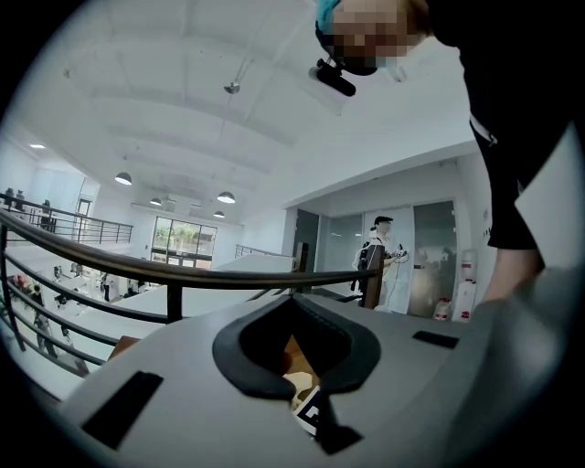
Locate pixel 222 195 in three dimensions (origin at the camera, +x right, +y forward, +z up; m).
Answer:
(-1.858, 3.390, 0.949)

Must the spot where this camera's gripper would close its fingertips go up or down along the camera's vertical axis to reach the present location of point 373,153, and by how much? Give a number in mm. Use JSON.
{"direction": "up", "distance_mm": 995}

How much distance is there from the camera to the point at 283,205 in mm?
3263

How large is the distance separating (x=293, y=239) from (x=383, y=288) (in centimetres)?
255.0

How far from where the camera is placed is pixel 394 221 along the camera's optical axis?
2.795 meters

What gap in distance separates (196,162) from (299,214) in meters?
3.720

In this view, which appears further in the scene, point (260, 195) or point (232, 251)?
point (232, 251)

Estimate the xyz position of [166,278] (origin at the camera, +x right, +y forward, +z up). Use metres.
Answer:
(-0.476, 0.400, -0.182)

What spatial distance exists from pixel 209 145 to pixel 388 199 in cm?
477.6

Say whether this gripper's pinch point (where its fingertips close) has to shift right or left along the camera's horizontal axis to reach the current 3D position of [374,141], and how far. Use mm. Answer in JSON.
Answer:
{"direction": "right", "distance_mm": 1013}

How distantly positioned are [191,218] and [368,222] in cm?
713.6

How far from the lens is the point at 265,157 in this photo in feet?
11.809

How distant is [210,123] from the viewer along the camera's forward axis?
234.9cm

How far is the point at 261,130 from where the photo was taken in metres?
2.680

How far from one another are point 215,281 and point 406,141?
1.994 metres

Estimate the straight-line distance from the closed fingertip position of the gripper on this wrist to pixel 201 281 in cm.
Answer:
54.3

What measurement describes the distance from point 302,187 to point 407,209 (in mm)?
2431

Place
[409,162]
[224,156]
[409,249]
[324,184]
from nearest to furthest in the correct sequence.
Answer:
1. [409,162]
2. [324,184]
3. [409,249]
4. [224,156]

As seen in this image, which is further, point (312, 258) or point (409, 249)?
point (312, 258)

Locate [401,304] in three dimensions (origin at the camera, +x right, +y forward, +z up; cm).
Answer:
(235.5, 228.5, -160.1)

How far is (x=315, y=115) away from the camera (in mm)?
2191

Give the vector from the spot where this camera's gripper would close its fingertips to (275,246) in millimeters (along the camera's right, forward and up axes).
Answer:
(-466, 3648, -381)

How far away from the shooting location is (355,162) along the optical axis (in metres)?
1.624

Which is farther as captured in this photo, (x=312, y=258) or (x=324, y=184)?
(x=312, y=258)

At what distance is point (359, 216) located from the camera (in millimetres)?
3634

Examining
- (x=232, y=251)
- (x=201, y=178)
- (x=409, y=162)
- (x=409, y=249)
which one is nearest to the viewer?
(x=409, y=162)

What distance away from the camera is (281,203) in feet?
10.574
